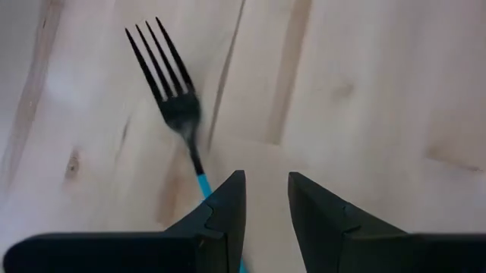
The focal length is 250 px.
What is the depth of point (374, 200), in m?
0.150
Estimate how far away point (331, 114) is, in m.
0.156
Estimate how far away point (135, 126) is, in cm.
15.9
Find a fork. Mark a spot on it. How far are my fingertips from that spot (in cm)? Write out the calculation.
Where the fingertips would meet: pixel (267, 182), depth: about 11.0 cm
Fork: pixel (179, 107), depth: about 15.7 cm
Forward = object depth - fingertip depth = 15.7 - 11.0 = 4.7 cm
Right of the fingertips: about -5.2 cm
Down from the fingertips: about -3.9 cm
Straight-line distance = sqrt(forward^2 + right^2 + down^2) = sqrt(4.7^2 + (-5.2)^2 + (-3.9)^2) = 8.0 cm
